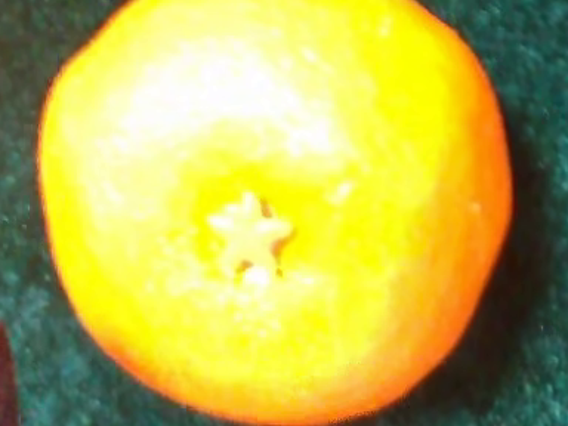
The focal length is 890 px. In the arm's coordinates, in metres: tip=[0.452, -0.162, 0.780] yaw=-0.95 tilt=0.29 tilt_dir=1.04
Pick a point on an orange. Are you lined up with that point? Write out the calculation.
Orange: at (277, 181)
Where the gripper would land: (363, 362)
Error right in the picture ~ -0.011 m
Error up in the picture ~ 0.026 m
Picture right, in the arm's axes = (cos(yaw), sin(yaw)) = (cos(-0.95), sin(-0.95)) = (0.582, -0.813)
Picture up, in the arm's axes = (-sin(yaw), cos(yaw)) = (0.813, 0.582)
Move = error right * picture right + error up * picture up = -0.011 * (0.582, -0.813) + 0.026 * (0.813, 0.582) = (0.015, 0.024) m
Goal = tip + move = (0.452, -0.162) + (0.015, 0.024) = (0.467, -0.138) m
Distance to move = sqrt(0.015**2 + 0.024**2) = 0.028 m
Lined up (within 0.02 m)? 0.028 >= 0.02, so no
